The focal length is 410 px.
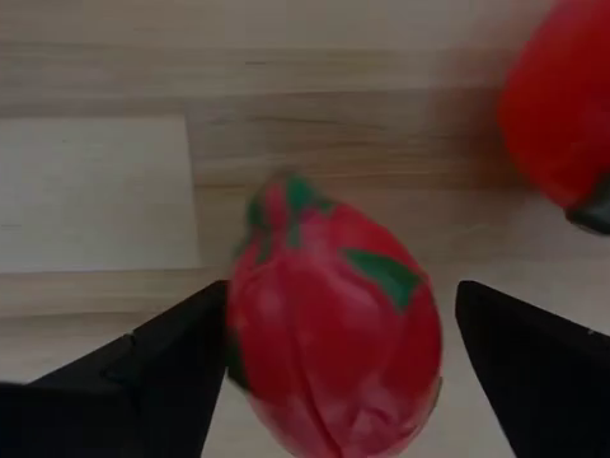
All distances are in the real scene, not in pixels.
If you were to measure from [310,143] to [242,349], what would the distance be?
0.053 meters

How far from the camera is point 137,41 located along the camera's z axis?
9.7 cm

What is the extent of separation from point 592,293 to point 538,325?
5.3cm

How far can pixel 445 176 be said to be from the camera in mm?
105

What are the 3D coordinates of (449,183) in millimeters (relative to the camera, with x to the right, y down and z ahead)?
(37, -12, 106)

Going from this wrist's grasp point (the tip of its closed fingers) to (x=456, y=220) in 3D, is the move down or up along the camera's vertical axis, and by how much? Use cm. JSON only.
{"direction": "up", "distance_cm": 2.2}

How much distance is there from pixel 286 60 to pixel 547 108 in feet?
0.187

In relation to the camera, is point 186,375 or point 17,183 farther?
point 17,183

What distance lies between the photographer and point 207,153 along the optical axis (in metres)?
0.105

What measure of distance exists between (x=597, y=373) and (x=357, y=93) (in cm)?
7.4

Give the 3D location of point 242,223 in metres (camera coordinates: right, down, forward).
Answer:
(-0.017, -0.002, 0.110)

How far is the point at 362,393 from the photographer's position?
2.97 inches

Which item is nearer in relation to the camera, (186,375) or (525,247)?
(186,375)

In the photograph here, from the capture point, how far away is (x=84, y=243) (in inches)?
4.47

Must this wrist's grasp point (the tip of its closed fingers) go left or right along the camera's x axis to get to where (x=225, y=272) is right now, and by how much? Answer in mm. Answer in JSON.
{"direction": "left", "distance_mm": 33}

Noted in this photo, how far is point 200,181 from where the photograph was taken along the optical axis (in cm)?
10.7

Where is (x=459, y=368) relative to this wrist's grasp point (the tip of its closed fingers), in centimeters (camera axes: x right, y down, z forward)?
(3.5, 2.2, 1.3)

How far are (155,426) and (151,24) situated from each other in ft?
0.281

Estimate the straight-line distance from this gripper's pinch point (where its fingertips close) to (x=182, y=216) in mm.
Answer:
50

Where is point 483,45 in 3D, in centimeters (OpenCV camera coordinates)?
(4.2, -4.3, 9.6)

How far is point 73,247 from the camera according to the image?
0.114 m

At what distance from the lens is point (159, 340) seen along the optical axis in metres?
0.072

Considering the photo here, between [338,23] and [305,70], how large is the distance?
0.042 feet

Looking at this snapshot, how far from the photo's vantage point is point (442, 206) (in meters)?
0.107

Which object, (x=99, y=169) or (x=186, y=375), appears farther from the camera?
(x=99, y=169)
